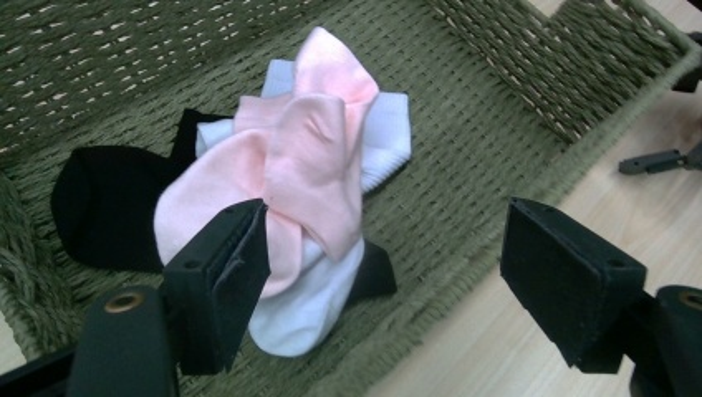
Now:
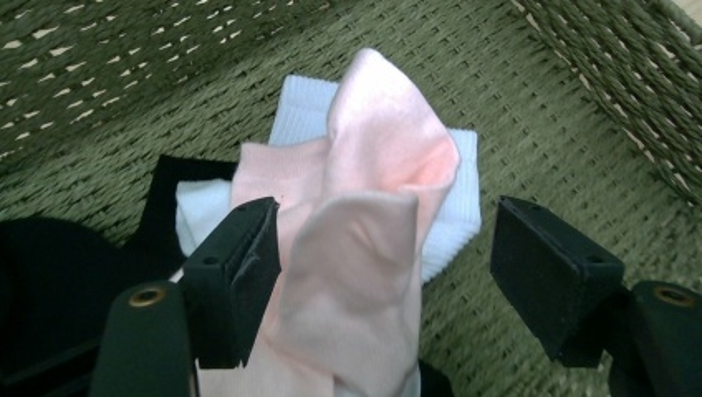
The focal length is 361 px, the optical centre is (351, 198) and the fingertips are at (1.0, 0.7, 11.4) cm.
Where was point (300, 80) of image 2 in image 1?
[280, 62]
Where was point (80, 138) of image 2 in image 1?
[127, 103]
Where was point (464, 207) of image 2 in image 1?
[397, 142]
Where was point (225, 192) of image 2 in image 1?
[230, 124]
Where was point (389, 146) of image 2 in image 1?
[332, 83]
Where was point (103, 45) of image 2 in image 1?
[149, 36]
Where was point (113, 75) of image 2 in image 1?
[152, 58]
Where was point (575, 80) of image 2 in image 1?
[483, 61]
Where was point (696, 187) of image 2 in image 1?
[569, 130]
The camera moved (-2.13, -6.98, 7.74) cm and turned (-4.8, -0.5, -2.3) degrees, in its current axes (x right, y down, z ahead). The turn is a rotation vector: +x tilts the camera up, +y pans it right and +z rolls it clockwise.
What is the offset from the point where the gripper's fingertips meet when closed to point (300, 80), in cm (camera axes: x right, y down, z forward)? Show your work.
Match in image 1: (280, 62)
Lens distortion: small
Without the rotation = (280, 62) rotated by (4.8, 0.5, 2.3) degrees = (287, 24)
Disparity in y = 24 - 80 = -56 px
Pixels from centre = 24 - 198 = -174 px
Depth = (focal length * move down - pixels from centre * move ahead) / disparity = (361 * (-6.98) - (-174) * 7.74) / (-56) = (-2519.78 - (-1346.76)) / (-56) = -1173.02 / (-56) = 20.9 cm
Right of the camera = (x - centre x) * depth / focal length = (300 - 351) * 20.9 / 361 = -3.0 cm
Down from the camera = (y - centre y) * depth / focal length = (80 - 198) * 20.9 / 361 = -6.8 cm
Offset = (right, down, depth) - fingertips = (-3.0, -6.8, 20.9) - (1.0, 0.7, 11.4) = (-4.0, -7.5, 9.5) cm
Would the fingertips close on that exact spot? no
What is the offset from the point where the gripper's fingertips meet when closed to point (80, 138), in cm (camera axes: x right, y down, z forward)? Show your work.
Match in image 1: (127, 103)
Lens distortion: small
Without the rotation = (127, 103) rotated by (4.8, 0.5, 2.3) degrees = (130, 61)
Disparity in y = 61 - 138 = -77 px
Pixels from centre = 61 - 198 = -137 px
Depth = (focal length * move down - pixels from centre * move ahead) / disparity = (361 * (-6.98) - (-137) * 7.74) / (-77) = (-2519.78 - (-1060.38)) / (-77) = -1459.4 / (-77) = 19.0 cm
Right of the camera ≈ -14.5 cm
Down from the camera ≈ -3.2 cm
Offset = (right, down, depth) - fingertips = (-14.5, -3.2, 19.0) - (1.0, 0.7, 11.4) = (-15.5, -3.9, 7.6) cm
Would the fingertips close on that exact spot? no
